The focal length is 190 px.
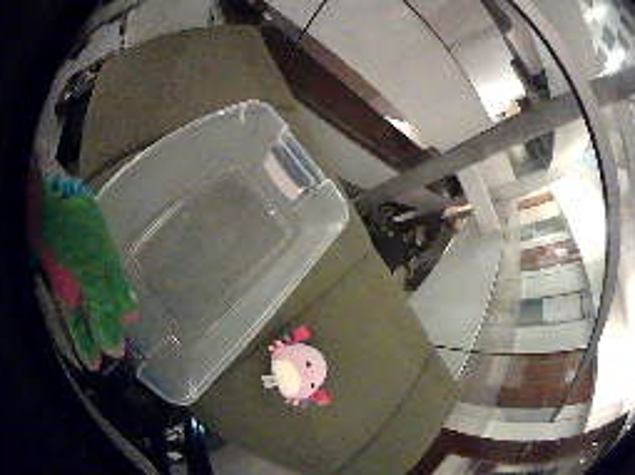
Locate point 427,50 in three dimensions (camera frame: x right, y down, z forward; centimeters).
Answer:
(175.0, -336.5, 192.2)

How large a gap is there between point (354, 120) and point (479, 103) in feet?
9.825

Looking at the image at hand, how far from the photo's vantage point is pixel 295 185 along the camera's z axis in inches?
15.22

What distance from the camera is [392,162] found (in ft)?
15.586

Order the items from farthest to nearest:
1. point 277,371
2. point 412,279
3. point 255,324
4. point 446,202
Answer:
1. point 446,202
2. point 412,279
3. point 277,371
4. point 255,324

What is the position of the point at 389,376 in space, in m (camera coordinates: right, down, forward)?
(0.223, 0.508, 0.552)

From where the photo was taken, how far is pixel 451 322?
2.310 meters

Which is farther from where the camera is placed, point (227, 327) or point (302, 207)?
point (302, 207)

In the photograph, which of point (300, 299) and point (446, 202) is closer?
point (300, 299)

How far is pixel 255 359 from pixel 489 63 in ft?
17.964

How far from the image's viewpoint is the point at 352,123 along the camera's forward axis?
408.3 cm

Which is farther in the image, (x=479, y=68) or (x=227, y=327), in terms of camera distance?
(x=479, y=68)

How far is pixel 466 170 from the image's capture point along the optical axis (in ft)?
11.225

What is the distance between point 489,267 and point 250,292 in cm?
415.5

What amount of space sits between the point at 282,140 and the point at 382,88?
13.179 feet

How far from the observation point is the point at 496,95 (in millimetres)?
2191

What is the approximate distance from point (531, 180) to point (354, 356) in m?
7.148

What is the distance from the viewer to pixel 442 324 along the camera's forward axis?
240.2 cm

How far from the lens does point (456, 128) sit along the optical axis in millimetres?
2899

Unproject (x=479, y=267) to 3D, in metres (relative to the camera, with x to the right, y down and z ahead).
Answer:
(3.188, 0.721, 2.872)

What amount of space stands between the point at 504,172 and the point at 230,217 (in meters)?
6.601

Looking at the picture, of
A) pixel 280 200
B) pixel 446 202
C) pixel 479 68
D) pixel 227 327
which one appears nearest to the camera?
pixel 227 327

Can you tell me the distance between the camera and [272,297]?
287mm
